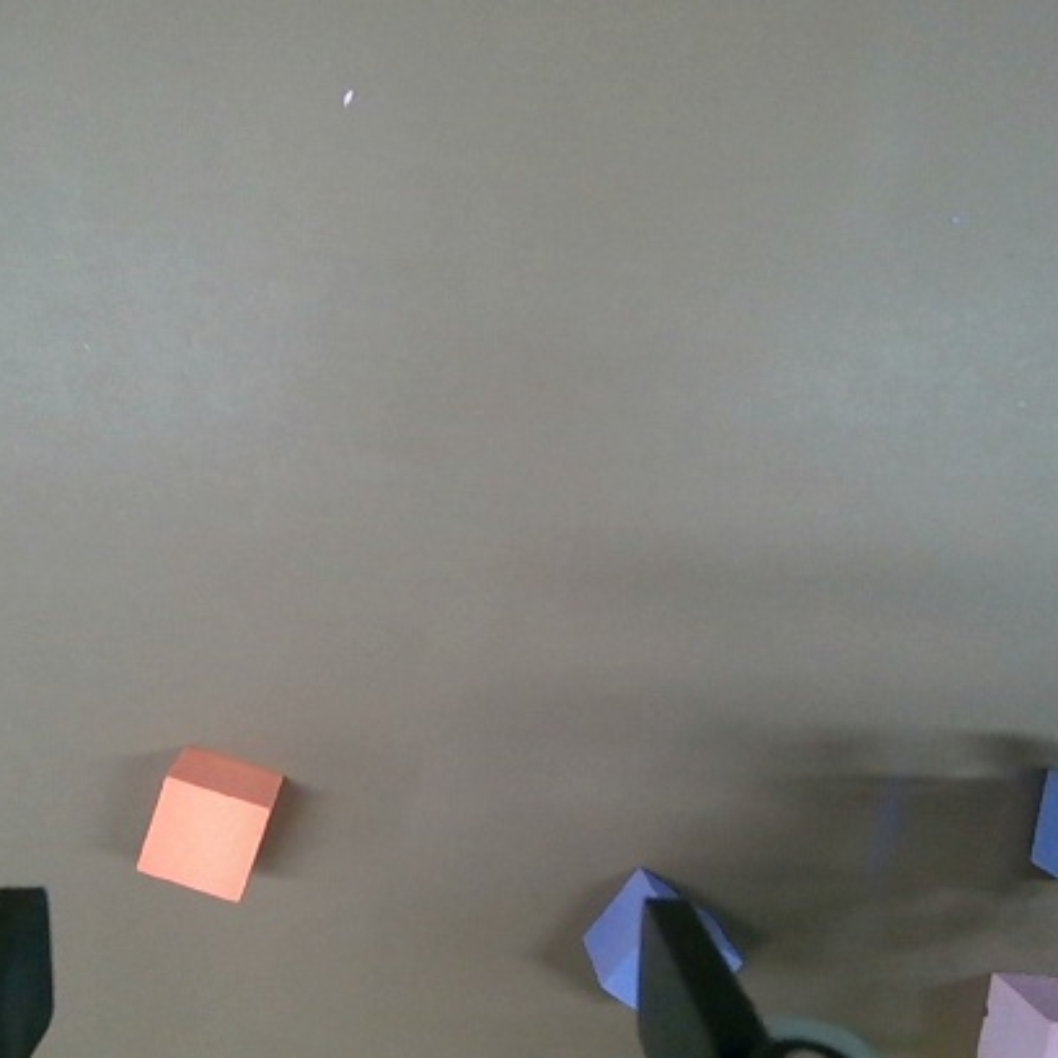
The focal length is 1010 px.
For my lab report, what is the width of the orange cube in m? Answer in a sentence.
Side to side, the width of the orange cube is about 0.061 m.

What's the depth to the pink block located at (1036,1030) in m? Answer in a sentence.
The camera's distance to the pink block located at (1036,1030) comes out to 0.599 m.

